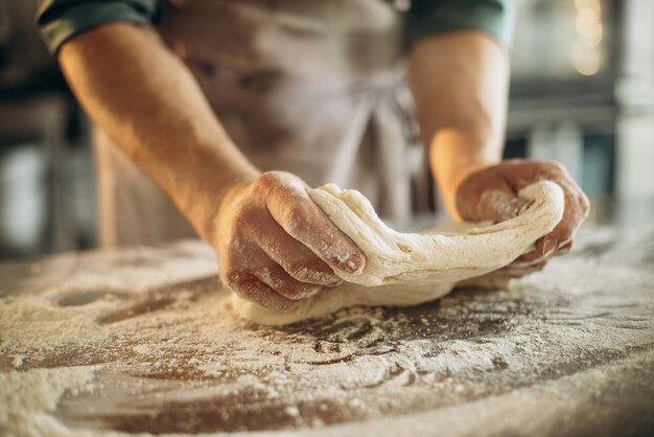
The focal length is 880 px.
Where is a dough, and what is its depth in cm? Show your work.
Pixel: (414, 253)
Edge pixels: (232, 300), (561, 215)
Size in pixels = sqrt((561 - 232)**2 + (300 - 215)**2) = 340 px
Real size ~ 28.0 cm
Depth = focal length * real size / size in pixels = 880 * 28.0 / 340 = 72.5 cm
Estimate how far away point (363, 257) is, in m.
0.665
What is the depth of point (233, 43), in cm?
102.6
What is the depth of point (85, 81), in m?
0.863
